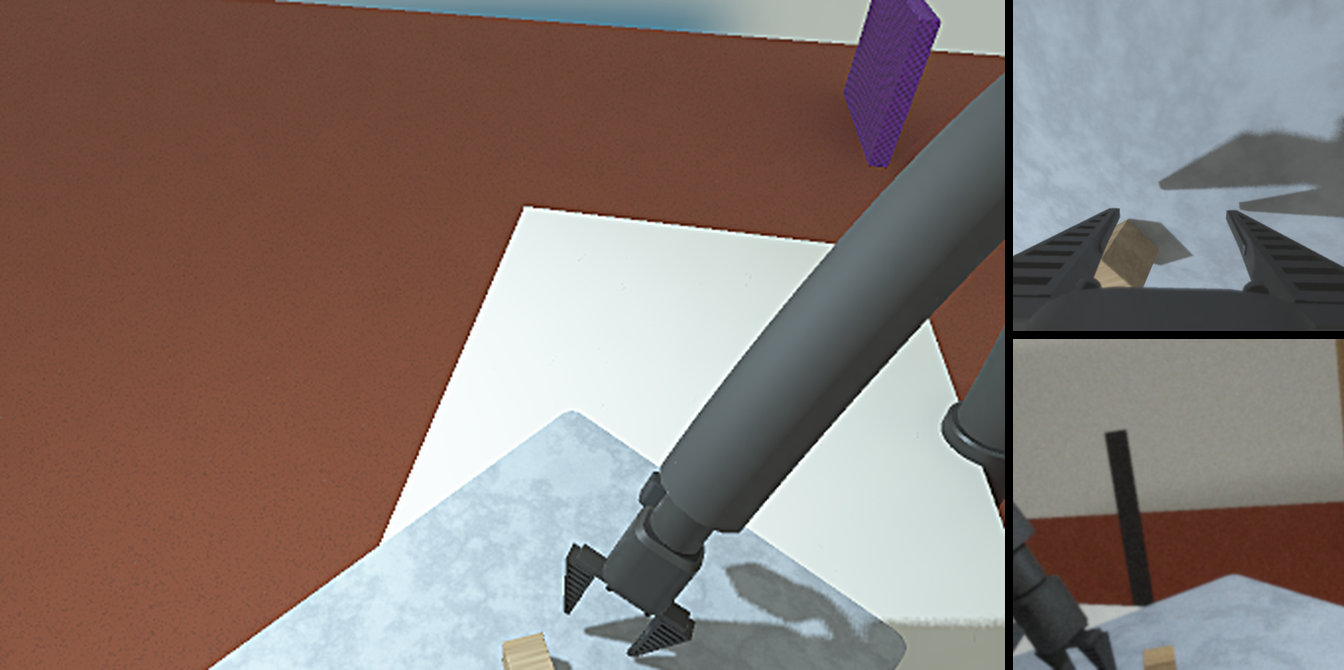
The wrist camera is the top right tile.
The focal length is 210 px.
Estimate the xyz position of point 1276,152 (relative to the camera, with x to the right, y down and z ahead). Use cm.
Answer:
(4.3, -0.6, 9.3)

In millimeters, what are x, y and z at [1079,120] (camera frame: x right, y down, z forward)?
(-56, -25, 114)

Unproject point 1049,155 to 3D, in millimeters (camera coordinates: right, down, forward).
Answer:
(-87, -7, 135)

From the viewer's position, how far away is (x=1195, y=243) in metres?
0.139

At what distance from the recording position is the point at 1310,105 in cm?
8.0

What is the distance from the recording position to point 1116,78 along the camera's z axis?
95mm

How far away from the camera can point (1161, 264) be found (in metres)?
0.164

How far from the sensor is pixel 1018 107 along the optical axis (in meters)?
0.121

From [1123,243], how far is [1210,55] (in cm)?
11.8

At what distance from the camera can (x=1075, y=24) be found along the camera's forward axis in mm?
88

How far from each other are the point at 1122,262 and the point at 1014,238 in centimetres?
17.2

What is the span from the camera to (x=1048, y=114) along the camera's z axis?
118 millimetres

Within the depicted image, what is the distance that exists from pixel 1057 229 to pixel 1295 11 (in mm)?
216

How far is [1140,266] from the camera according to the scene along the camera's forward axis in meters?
0.135

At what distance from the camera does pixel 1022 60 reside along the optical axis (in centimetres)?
10.4

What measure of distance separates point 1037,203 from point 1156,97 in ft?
0.484

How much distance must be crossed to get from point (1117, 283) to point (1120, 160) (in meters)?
0.078
